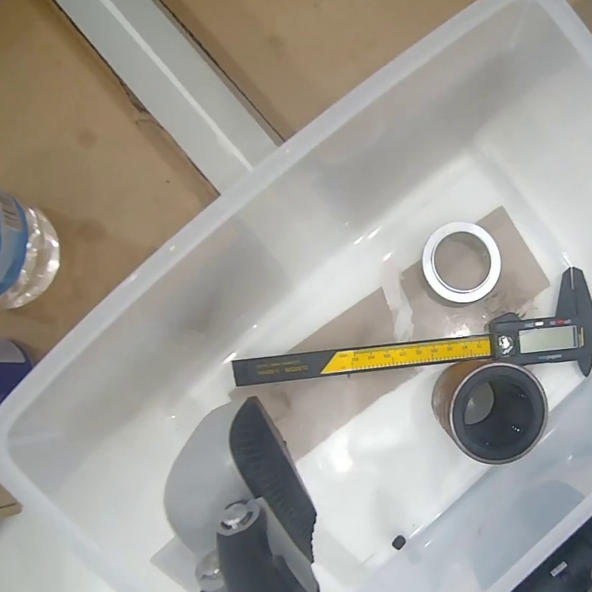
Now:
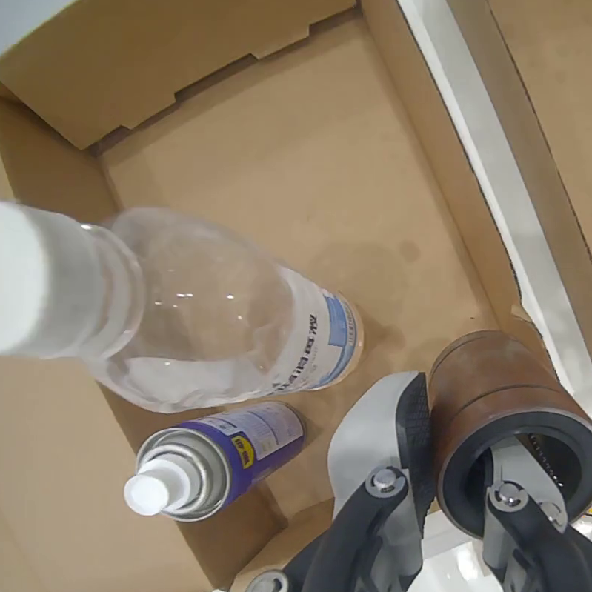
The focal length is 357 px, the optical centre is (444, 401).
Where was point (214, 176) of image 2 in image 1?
out of view
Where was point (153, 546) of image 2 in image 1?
out of view
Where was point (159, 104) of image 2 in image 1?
out of view
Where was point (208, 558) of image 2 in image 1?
out of view
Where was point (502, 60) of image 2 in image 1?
out of view
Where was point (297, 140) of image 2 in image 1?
out of view
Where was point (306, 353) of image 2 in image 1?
out of view
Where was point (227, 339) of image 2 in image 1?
out of view
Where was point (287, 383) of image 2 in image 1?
out of view
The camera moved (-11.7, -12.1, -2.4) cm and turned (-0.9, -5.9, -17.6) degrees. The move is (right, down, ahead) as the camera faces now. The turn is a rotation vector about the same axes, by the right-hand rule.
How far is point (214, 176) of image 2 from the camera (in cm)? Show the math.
Same point in image 1: out of view, so can't triangulate
Depth by eye ≈ 22.6 cm
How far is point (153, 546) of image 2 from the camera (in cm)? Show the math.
Same point in image 1: out of view, so can't triangulate
Depth by eye ≈ 19.1 cm
